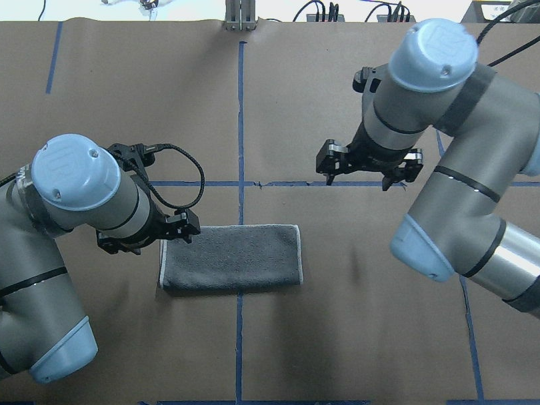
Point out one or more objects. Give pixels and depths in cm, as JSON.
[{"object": "aluminium frame post", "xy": [240, 14], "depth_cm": 99.1}]
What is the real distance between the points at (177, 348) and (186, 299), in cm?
8.6
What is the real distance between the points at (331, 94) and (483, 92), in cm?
53.5
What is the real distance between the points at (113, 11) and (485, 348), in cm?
114.5
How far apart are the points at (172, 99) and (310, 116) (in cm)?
28.8
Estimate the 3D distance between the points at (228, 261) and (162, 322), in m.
0.155
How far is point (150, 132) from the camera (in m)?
0.939
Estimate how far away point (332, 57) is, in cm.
101.1
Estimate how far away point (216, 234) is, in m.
0.850
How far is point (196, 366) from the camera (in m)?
0.777
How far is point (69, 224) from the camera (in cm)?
50.8
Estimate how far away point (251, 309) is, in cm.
81.3
